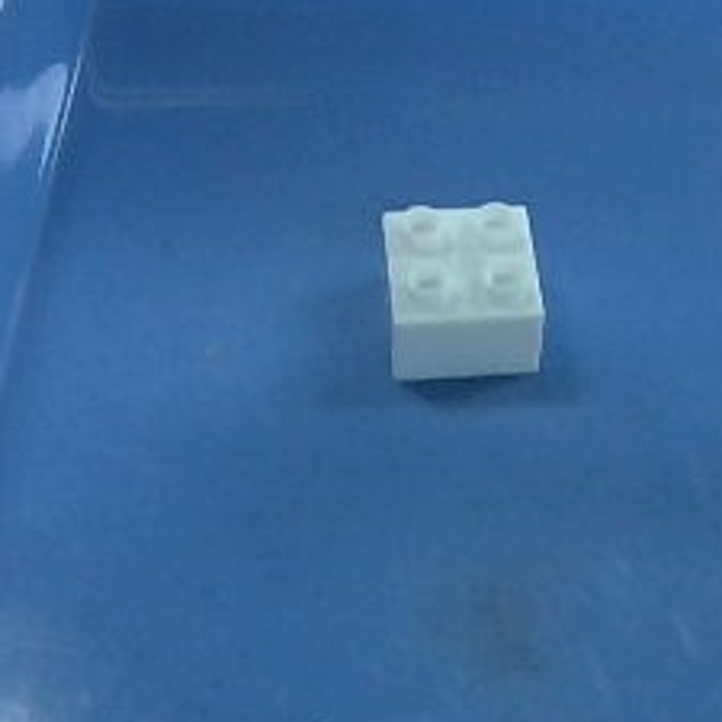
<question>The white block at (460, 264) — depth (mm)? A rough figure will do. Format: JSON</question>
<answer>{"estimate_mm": 320}</answer>
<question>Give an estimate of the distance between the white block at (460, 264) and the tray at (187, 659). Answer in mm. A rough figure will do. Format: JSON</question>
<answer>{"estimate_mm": 102}</answer>
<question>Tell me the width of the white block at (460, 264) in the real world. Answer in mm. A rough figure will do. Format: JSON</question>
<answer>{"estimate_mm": 31}</answer>
